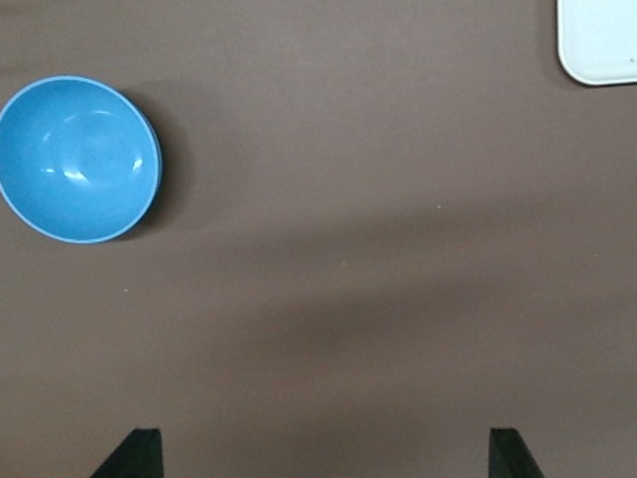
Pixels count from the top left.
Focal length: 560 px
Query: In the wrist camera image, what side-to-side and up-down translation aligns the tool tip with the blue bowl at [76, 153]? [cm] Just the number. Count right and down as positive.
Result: [-23.9, -10.1]
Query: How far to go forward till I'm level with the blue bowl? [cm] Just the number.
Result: 32.6
